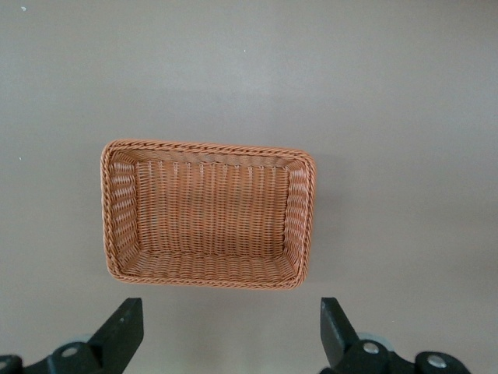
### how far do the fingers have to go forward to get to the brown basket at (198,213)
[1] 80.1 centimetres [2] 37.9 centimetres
2

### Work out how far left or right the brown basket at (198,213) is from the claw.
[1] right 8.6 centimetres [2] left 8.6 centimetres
2

